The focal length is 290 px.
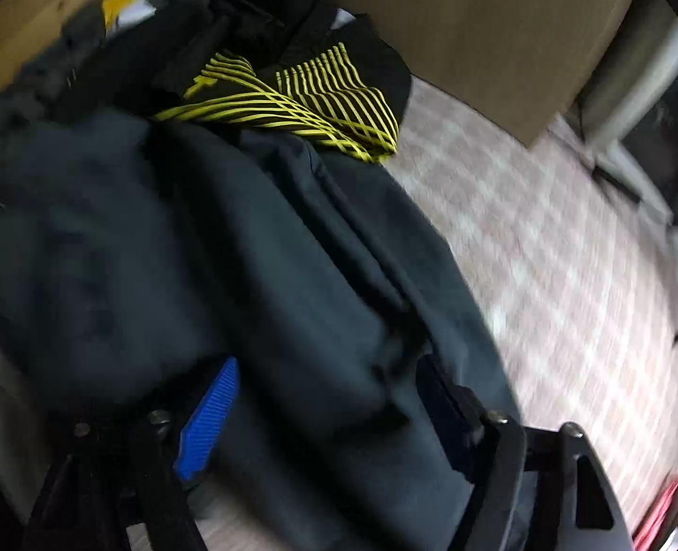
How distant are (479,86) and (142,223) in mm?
313

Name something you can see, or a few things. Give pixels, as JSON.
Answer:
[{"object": "brown cardboard panel", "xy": [469, 24]}]

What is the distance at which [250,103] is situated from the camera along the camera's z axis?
13.1 centimetres

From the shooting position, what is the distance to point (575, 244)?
179 mm

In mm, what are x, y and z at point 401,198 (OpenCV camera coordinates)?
(34, -41, 152)

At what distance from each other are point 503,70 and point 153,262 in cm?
32.9

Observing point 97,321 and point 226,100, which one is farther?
point 226,100

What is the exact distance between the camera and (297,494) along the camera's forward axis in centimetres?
9.6

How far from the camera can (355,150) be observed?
0.155 metres

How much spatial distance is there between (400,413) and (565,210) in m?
0.219

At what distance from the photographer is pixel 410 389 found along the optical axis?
0.111 metres

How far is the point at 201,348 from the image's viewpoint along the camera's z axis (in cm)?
10.5

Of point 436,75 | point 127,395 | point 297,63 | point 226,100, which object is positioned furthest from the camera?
point 436,75

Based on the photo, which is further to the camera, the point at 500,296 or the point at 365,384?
the point at 500,296

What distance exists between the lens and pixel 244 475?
93 millimetres

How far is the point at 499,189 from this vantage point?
0.188 metres

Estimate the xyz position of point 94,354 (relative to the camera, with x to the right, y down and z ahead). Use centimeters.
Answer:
(-10.0, 3.3, 8.6)

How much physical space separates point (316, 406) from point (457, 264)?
115mm
